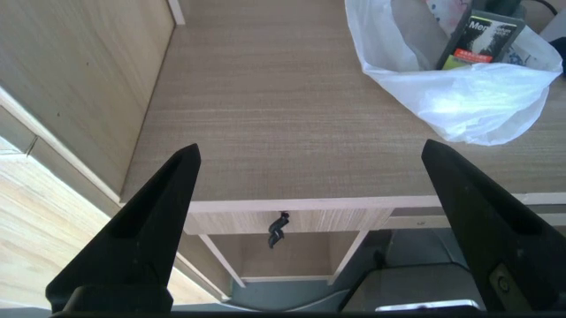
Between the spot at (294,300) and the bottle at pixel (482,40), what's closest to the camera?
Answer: It looks like the bottle at pixel (482,40) is nearer.
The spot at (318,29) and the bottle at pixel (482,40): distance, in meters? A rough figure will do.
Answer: Roughly 0.23 m.
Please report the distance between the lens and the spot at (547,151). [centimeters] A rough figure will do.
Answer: About 34 cm from the camera.
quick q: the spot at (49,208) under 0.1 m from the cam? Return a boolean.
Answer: False
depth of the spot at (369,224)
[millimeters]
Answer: I'd say 415 mm.
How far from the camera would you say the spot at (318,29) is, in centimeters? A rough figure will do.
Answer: Roughly 46 cm from the viewpoint.
